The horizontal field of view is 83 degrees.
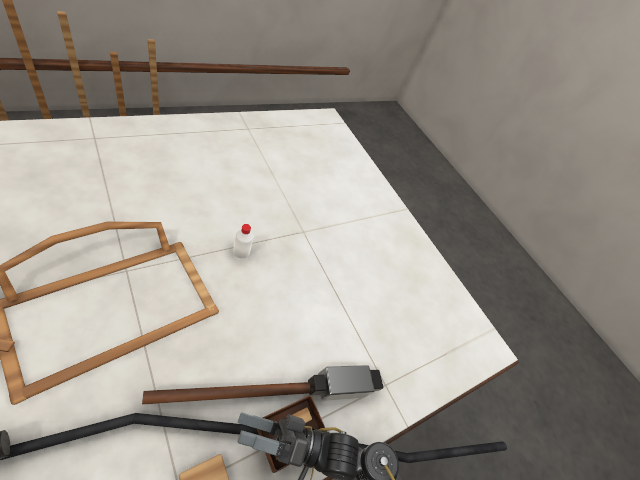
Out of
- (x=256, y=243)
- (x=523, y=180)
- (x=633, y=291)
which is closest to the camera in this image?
(x=256, y=243)

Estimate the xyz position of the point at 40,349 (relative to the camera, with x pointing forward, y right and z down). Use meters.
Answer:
(0.819, -0.634, 0.248)

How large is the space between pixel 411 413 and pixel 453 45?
3.019 metres

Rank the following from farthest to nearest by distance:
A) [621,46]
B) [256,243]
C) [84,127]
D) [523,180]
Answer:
[523,180]
[621,46]
[84,127]
[256,243]

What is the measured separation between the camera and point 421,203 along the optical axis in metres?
2.796

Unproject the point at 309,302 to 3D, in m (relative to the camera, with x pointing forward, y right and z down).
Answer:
(1.089, -0.032, 0.188)

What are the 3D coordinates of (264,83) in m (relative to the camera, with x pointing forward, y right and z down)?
(2.823, -0.434, -1.223)

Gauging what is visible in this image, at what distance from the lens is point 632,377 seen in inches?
92.50

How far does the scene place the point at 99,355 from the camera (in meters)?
0.839

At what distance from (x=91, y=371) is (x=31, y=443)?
159mm

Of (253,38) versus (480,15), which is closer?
(253,38)

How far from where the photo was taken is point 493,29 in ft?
8.800

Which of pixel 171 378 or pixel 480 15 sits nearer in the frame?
pixel 171 378

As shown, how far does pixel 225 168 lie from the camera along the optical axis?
1.321 meters

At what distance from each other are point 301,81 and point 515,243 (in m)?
2.150

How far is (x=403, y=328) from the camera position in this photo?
1.130 meters

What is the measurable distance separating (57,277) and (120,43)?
1850 mm

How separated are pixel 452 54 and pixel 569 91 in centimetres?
102.7

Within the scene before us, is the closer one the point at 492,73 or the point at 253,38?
the point at 253,38

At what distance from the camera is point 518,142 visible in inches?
106.13

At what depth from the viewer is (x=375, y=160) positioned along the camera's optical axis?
2958 mm

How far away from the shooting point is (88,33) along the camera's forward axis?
80.69 inches

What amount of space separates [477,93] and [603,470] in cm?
259.7
